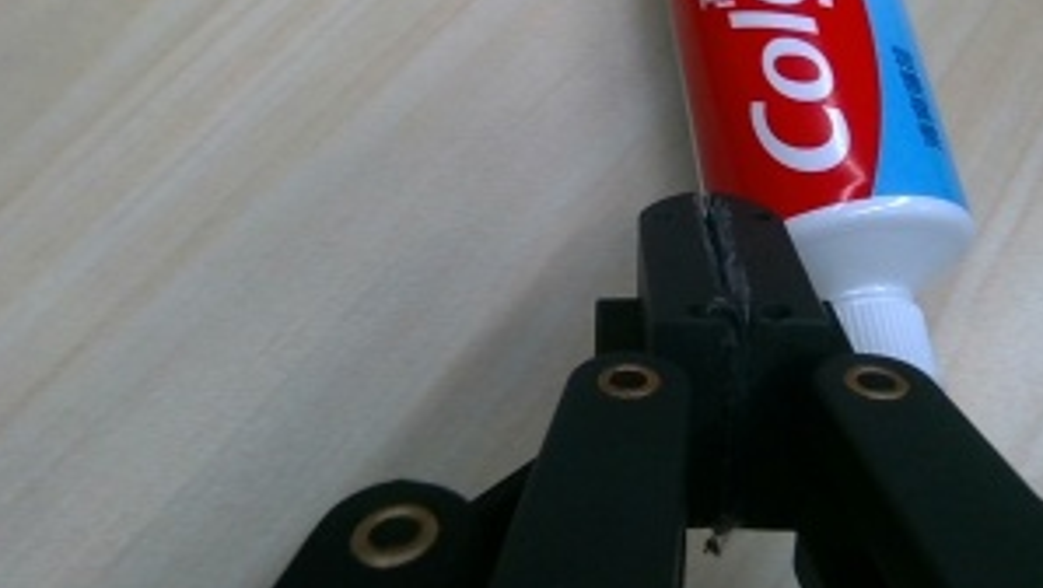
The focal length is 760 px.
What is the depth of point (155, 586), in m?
0.107
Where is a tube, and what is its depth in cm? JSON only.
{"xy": [820, 134], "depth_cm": 9.5}
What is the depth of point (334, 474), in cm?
11.5
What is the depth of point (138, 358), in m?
0.118
